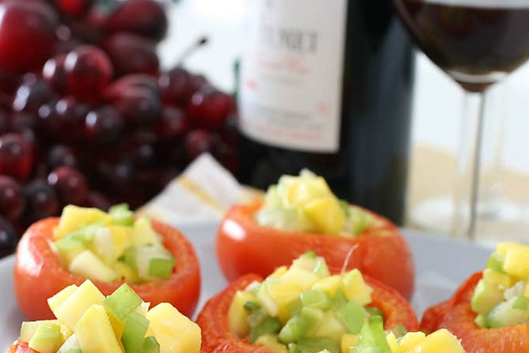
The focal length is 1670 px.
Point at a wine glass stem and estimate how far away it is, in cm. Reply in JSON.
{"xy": [469, 167], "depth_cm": 69.9}
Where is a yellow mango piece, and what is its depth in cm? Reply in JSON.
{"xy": [100, 343], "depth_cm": 47.8}
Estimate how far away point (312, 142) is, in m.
0.73
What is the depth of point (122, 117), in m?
0.71
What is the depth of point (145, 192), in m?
0.77
